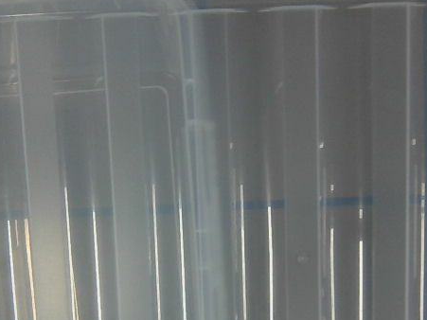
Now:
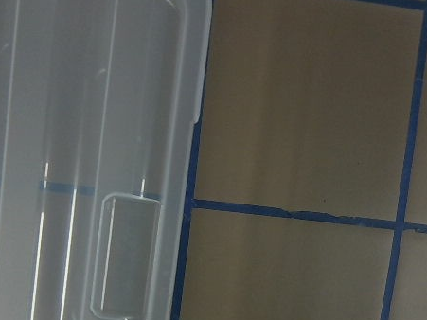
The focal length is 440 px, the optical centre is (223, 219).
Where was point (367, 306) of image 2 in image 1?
out of view
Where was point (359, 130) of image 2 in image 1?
out of view
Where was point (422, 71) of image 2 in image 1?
out of view
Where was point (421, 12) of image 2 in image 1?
out of view
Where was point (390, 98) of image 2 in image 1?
out of view
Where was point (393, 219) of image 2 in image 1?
out of view
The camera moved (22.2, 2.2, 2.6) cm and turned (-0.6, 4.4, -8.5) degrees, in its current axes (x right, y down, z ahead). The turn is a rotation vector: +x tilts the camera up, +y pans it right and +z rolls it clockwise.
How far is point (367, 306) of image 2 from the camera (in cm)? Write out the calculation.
In image 1: out of view, so can't triangulate
Depth ≈ 49.8 cm
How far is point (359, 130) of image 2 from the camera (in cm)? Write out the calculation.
In image 1: out of view, so can't triangulate
Depth ≈ 47.4 cm
